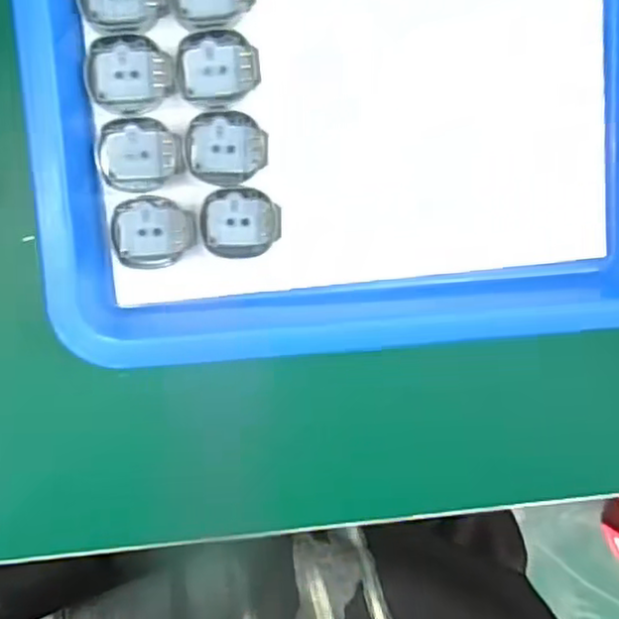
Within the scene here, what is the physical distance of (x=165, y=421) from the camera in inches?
15.64

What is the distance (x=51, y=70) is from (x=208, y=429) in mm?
246

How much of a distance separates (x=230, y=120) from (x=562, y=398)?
0.771 ft

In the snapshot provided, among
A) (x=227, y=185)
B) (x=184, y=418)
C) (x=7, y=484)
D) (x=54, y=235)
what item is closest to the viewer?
(x=54, y=235)

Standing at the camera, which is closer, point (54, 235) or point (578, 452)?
point (54, 235)

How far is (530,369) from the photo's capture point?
1.232ft

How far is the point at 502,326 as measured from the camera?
0.267m

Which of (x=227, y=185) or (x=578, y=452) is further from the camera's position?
(x=578, y=452)

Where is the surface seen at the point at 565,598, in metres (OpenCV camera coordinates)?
(0.401, 0.458, 1.145)

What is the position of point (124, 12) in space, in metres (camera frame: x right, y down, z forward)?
(-0.062, -0.099, 0.220)

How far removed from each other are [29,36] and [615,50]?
7.84 inches

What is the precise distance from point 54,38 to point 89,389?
8.85 inches

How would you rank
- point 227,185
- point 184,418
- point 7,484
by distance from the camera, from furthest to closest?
point 184,418, point 7,484, point 227,185

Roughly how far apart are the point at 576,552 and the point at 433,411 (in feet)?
2.913

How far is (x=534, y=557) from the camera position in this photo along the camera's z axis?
1.169m

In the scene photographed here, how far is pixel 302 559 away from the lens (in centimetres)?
29.9

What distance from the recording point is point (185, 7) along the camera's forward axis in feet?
0.727

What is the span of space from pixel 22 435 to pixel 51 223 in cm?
18.8

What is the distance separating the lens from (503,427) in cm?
38.2

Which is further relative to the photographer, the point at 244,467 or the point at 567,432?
the point at 244,467

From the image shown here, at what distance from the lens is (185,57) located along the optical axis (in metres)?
0.224

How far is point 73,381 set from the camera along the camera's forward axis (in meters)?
0.379

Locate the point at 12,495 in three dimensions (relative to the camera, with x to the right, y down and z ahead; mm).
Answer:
(-156, 96, 347)
